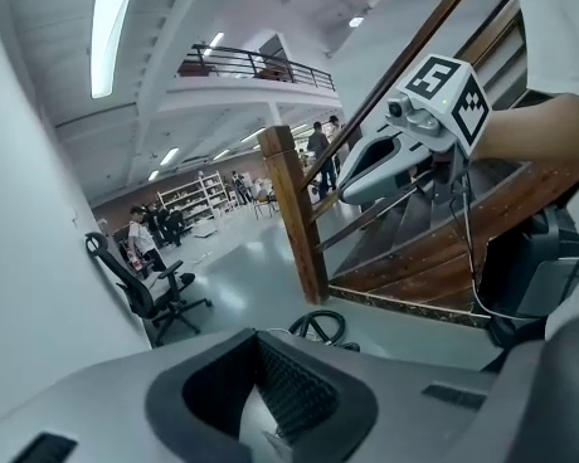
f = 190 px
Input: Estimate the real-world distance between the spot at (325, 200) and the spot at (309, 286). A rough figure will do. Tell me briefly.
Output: Around 0.7 m.
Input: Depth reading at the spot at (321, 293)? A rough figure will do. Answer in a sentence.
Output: It's about 1.4 m away.
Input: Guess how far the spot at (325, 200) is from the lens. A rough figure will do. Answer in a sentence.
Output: I'd say 1.1 m.
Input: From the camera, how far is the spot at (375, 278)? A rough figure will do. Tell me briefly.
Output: Roughly 1.2 m.
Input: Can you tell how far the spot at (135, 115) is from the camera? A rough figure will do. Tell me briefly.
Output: 1.8 m, roughly.
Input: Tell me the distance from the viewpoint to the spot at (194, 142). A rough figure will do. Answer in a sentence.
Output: The spot at (194, 142) sits about 3.7 m away.
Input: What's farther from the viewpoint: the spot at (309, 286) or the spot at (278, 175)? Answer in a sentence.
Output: The spot at (309, 286) is farther.
